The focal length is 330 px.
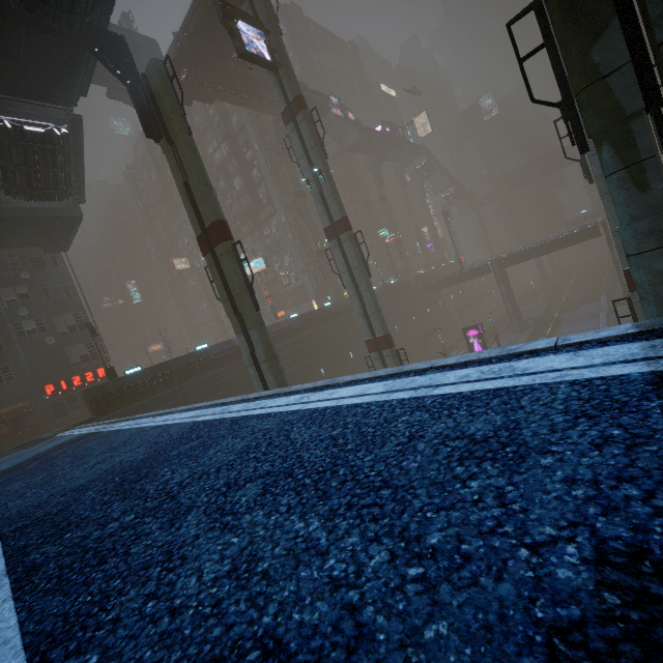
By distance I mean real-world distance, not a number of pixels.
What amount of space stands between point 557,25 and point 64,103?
23550 mm

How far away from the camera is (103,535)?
104 inches

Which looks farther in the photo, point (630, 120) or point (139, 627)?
point (630, 120)

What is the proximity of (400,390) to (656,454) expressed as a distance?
221cm

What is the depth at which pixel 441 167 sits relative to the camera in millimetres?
77562

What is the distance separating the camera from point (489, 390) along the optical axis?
2639 millimetres

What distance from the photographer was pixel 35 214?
855 inches

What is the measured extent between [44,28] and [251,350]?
15.9 meters

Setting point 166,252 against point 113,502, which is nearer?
point 113,502

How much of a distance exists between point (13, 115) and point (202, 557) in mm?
26798

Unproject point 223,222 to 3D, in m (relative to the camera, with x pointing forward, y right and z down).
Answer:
(16.19, -5.29, -5.34)

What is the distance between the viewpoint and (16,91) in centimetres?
1681

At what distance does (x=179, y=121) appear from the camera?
1578 cm

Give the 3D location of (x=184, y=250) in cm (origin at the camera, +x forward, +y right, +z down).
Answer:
(7381, -3264, -1811)

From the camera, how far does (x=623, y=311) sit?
140 feet

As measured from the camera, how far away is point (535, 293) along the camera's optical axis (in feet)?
227

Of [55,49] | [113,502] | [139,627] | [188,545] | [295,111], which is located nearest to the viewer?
[139,627]

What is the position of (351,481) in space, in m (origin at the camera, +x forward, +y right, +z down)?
(2.05, 0.12, 0.93)

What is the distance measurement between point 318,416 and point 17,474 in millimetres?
9119

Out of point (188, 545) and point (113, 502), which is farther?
point (113, 502)

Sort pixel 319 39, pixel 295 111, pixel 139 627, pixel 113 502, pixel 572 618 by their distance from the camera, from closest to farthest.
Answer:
pixel 572 618 < pixel 139 627 < pixel 113 502 < pixel 295 111 < pixel 319 39

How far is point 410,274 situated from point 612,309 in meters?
32.3

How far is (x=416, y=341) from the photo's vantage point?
53656mm
